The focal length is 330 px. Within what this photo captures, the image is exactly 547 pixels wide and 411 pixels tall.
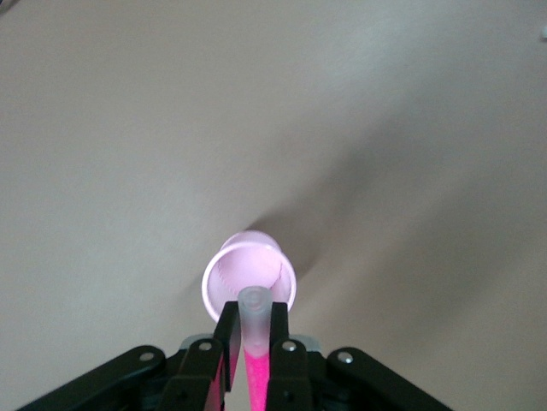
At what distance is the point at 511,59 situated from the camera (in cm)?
41.7

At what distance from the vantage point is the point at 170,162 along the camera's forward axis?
1.301 ft

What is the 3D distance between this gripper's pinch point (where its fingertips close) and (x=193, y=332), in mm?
278

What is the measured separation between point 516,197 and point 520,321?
0.17m

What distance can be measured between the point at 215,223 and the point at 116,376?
30.7cm

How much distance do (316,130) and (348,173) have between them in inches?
2.59

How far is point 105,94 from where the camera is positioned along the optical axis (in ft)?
1.27

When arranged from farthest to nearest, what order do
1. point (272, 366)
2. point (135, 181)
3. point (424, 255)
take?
1. point (424, 255)
2. point (135, 181)
3. point (272, 366)

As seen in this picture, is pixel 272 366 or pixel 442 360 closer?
pixel 272 366

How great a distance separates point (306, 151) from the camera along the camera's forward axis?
0.41 m

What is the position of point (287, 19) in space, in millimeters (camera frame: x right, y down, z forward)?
(14, -228, 395)

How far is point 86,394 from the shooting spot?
0.09m

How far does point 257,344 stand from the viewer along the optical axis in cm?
15.4

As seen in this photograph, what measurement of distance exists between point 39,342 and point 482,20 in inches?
26.59

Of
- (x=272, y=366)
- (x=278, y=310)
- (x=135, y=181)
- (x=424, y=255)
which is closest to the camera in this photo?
(x=272, y=366)

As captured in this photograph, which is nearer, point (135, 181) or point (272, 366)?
point (272, 366)

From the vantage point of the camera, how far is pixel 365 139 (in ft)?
1.35

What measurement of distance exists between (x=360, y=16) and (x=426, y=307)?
0.38 m

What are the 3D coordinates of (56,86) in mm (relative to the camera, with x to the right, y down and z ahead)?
(-255, -142, 382)

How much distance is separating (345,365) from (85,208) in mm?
384

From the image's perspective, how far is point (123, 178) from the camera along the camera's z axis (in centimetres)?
39.4

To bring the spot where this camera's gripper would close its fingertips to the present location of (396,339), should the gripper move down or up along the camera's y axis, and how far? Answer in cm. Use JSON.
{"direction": "down", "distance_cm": 10.7}

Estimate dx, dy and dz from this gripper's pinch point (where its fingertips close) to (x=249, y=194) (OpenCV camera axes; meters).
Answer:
(-0.022, -0.080, 0.241)

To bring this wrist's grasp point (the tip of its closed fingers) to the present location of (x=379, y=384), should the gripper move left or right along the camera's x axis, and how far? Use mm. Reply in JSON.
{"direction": "right", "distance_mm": 41}

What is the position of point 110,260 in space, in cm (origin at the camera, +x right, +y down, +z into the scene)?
(-20.0, 6.2, 39.9)

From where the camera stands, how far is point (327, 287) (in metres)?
0.42

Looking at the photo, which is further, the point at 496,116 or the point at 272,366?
the point at 496,116
